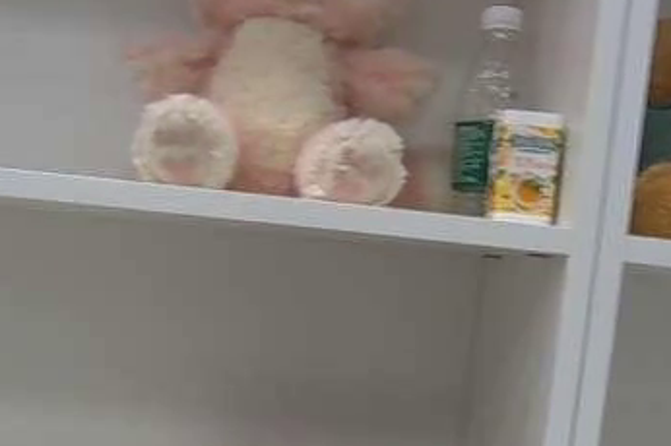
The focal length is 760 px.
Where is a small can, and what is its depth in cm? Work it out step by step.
Location: (528, 138)
Opposite edges: (491, 162), (561, 168)
Size in pixels = sqrt((561 - 491)^2 + (168 - 162)^2) = 70 px
Actual size ≈ 4.8 cm
Distance from the camera = focal length * actual size / size in pixels = 760 * 4.8 / 70 = 52.1 cm
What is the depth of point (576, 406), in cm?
51.2
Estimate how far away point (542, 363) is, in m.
0.54
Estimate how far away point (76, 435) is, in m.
0.74
